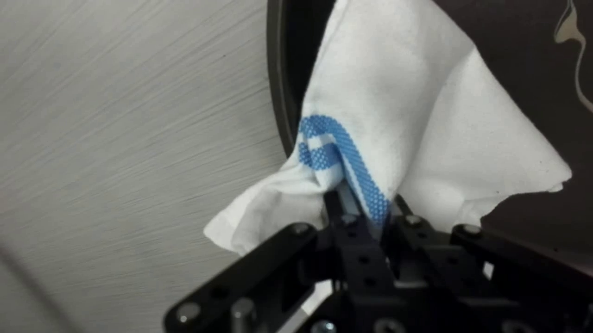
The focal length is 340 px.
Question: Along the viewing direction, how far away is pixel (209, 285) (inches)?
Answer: 3.6 in.

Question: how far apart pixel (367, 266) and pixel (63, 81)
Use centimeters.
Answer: 29.6 cm.

